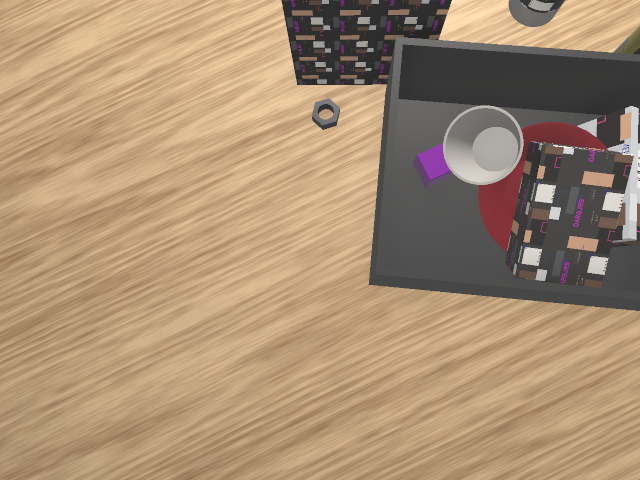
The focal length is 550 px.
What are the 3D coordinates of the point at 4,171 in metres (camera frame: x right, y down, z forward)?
(-0.495, -0.107, 0.865)

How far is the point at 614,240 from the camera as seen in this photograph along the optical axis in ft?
2.382

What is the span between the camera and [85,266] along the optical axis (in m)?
0.837

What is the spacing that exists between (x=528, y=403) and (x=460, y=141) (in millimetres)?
386

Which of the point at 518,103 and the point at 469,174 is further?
the point at 518,103

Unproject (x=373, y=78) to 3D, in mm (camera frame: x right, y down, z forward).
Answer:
(81, -246, 840)

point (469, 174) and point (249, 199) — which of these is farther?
point (249, 199)

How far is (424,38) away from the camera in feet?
2.364

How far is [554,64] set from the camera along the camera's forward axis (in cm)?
70.1

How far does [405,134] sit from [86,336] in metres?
0.568

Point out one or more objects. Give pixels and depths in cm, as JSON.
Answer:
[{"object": "cup", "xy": [483, 145], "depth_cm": 71.7}, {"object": "box", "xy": [567, 213], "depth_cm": 64.8}]

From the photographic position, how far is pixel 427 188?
0.831 metres

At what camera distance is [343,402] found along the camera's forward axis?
0.791 meters

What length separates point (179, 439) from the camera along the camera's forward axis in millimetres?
793

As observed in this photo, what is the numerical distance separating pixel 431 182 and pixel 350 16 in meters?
0.263

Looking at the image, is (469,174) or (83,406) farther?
(83,406)

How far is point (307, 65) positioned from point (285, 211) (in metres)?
0.216

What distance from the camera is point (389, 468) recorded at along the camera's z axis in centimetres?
77.5
